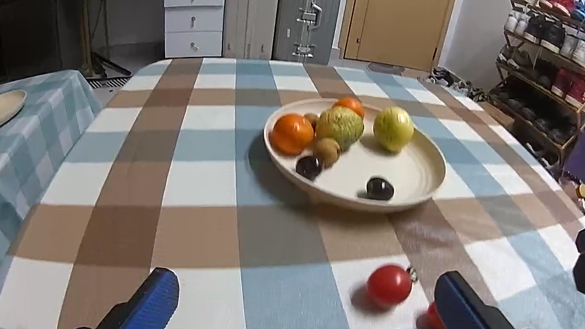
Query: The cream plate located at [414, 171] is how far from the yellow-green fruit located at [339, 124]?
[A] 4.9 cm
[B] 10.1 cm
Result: B
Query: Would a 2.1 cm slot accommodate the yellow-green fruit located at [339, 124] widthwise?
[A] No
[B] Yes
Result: A
